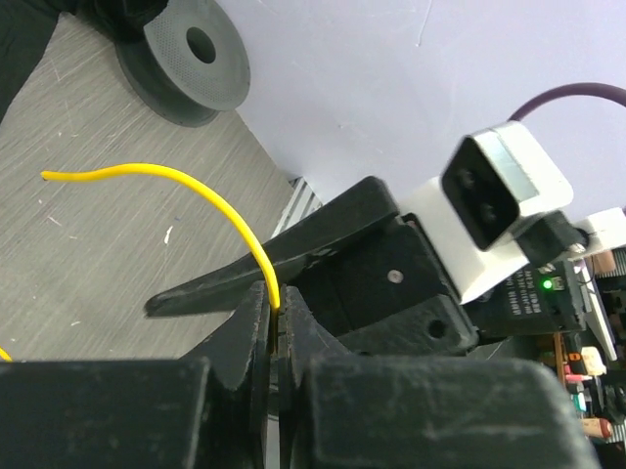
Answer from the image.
A string stretched from the point at (x=616, y=424) to the point at (x=206, y=279) would measure 3.53 m.
From where the picture was taken, the point at (x=294, y=180) is about 0.86 m away.
The point at (x=559, y=431) and the point at (x=14, y=97) are 0.55 m apart.
From where the picture was taken, the point at (x=14, y=97) is about 0.43 m away.
The camera sees the point at (x=559, y=431) at a depth of 0.03 m.
The image puts the point at (x=616, y=424) at a depth of 2.85 m.
